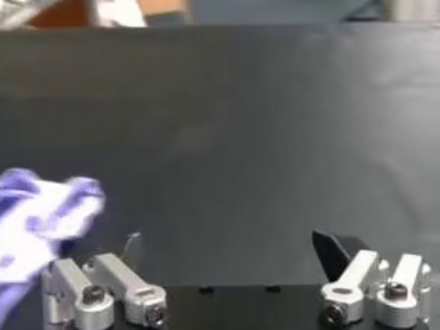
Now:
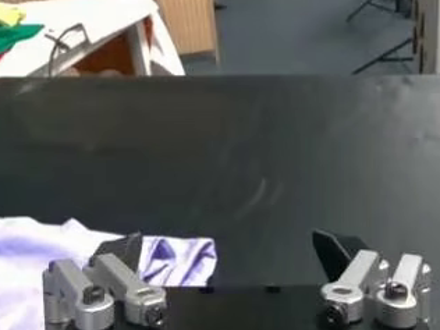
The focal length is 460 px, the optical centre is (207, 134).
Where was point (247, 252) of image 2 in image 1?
[164, 196]
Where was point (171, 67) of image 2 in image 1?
[131, 23]
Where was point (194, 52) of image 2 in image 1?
[161, 12]
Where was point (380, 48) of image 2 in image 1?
[349, 6]
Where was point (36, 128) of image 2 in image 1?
out of view
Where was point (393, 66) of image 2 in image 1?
[360, 26]
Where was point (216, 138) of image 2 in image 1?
[150, 87]
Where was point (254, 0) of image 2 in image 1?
out of view
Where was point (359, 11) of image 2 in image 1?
out of view
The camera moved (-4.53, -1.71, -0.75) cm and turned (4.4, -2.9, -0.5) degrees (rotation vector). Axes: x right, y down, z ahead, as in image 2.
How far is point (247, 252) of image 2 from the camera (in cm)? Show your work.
Same point in image 1: (164, 196)
Lens distortion: small
Corrected for the turn = (164, 196) rotated by (-4.4, 2.9, 0.5) degrees = (186, 232)
Parallax in x = 186 - 247 = -61 px
Pixels from centre = 186 - 207 = -21 px
Depth = (focal length · move right - pixels from centre · move ahead) / parallax = (460 · (-4.53) - (-21) · (-0.75)) / (-61) = (-2083.8 - 15.75) / (-61) = -2099.55 / (-61) = 34.4 cm
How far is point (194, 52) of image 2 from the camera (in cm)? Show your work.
Same point in image 1: (161, 12)
Lens distortion: small
Corrected for the turn = (161, 12) rotated by (-4.4, 2.9, 0.5) degrees = (186, 49)
Parallax in x = 186 - 194 = -8 px, too small to triangulate
Estimated depth ≈ 288.1 cm
